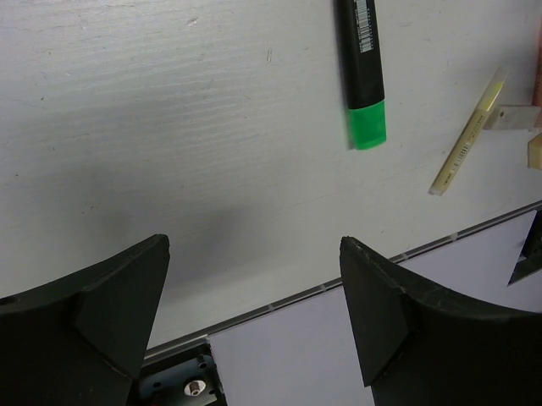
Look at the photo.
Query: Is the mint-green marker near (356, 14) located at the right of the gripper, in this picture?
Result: Yes
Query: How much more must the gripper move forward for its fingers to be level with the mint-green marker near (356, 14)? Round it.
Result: ~14 cm
